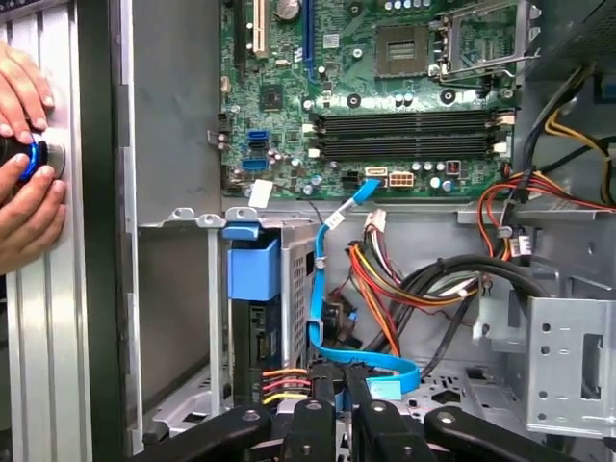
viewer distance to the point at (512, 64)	28.0 centimetres.
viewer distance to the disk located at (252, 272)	20.0 centimetres.
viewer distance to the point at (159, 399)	24.6 centimetres.
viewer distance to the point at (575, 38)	23.3 centimetres.
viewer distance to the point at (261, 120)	34.2 centimetres.
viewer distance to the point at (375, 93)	32.0 centimetres.
